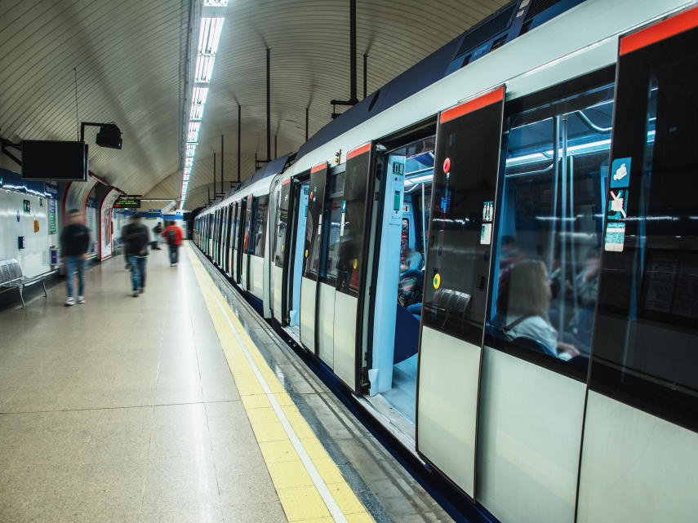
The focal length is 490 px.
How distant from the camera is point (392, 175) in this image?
385 cm

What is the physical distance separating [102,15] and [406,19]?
604 cm

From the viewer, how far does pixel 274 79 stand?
1729 cm

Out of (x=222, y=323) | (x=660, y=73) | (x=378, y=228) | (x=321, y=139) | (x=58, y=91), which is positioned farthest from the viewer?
(x=58, y=91)

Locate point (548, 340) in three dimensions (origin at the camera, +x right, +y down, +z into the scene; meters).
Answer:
(0.83, 0.33, 2.04)

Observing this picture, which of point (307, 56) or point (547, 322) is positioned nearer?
point (547, 322)

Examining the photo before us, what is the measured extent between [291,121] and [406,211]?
17427 mm

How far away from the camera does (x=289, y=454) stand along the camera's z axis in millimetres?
3292

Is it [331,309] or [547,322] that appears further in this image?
[331,309]

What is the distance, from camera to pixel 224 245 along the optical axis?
52.8 feet

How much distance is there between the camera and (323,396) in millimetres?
4521

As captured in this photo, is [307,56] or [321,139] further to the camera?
[307,56]

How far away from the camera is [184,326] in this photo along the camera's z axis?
7444 millimetres

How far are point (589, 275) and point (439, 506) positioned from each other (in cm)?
162

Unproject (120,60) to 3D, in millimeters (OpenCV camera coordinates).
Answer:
(-5017, -4412, 10936)

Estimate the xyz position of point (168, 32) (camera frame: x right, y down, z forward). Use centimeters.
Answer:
(-392, -499, 1080)

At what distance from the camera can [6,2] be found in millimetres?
6592

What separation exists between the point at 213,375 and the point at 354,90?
521cm

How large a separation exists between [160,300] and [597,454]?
948 centimetres

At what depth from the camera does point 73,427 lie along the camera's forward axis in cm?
369

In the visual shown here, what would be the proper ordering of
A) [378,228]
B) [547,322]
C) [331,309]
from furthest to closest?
[331,309] → [378,228] → [547,322]

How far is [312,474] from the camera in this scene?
303 cm

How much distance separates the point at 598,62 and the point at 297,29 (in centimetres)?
1232
